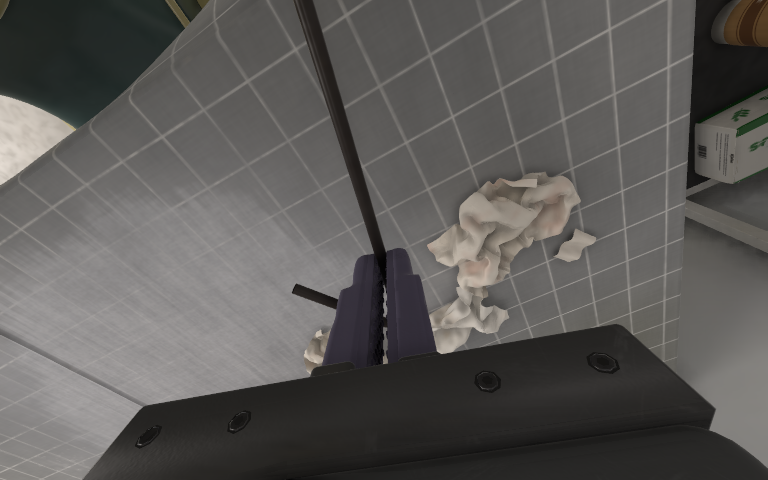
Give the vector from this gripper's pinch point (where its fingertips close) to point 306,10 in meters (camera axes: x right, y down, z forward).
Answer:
(-0.024, -0.084, -0.065)

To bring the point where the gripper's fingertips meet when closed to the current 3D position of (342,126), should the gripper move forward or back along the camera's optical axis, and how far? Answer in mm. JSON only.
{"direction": "back", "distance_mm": 46}

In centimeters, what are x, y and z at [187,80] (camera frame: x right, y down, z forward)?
(-12.1, -9.9, 17.7)

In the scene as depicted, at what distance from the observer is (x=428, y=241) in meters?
0.251

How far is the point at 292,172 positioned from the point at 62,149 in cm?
14.9

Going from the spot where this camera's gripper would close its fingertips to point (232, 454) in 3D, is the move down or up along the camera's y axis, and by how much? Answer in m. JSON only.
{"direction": "down", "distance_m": 0.025}

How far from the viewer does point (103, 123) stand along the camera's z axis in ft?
0.608

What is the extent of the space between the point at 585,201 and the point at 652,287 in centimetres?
15.1

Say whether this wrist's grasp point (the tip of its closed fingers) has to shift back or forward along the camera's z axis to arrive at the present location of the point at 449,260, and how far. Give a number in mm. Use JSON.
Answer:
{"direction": "forward", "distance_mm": 96}

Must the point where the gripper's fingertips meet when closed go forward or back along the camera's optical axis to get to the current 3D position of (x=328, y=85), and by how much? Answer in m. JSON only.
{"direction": "back", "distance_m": 0.054}

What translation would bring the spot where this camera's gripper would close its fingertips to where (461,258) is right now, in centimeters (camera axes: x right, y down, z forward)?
(6.2, 0.0, 8.0)

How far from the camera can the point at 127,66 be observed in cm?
50.4

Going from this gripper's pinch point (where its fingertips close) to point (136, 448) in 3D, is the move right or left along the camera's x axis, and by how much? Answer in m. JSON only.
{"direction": "left", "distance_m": 0.051}

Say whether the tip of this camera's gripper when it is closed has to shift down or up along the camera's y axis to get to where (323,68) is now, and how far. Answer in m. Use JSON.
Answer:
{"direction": "up", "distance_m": 0.072}

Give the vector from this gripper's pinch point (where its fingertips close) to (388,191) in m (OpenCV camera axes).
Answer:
(0.003, -0.053, 0.073)

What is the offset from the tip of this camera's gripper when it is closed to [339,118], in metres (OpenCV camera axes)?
(-0.017, -0.059, -0.047)

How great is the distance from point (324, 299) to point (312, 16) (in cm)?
12.5

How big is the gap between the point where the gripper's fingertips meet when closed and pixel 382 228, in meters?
0.092

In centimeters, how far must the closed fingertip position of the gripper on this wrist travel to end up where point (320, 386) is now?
9.3

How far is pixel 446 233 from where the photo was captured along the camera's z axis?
24.5cm
